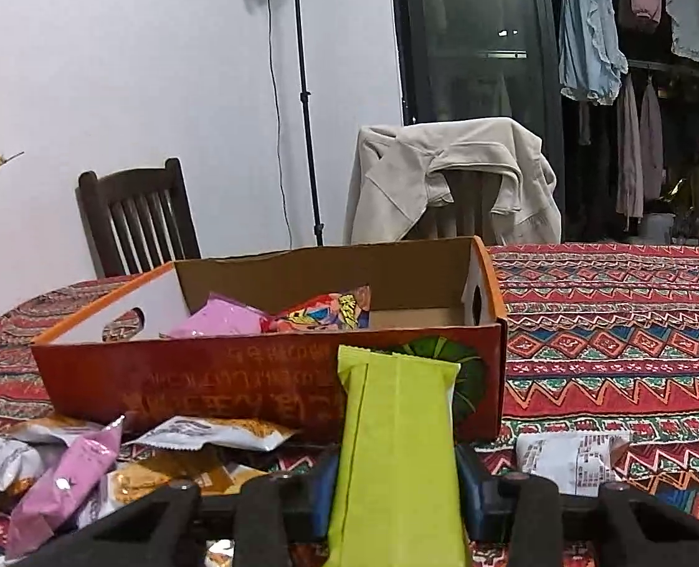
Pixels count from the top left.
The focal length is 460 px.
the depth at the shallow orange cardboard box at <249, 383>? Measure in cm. It's roughly 24.6 cm from the lens.
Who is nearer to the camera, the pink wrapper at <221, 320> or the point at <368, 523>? It looks like the point at <368, 523> is nearer.
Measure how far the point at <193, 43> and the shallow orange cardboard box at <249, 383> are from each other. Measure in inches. approx 57.7 in
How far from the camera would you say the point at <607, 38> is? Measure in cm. About 197.9 cm from the camera.
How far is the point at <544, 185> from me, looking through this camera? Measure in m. Its depth is about 1.092 m.
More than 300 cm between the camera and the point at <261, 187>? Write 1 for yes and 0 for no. 0
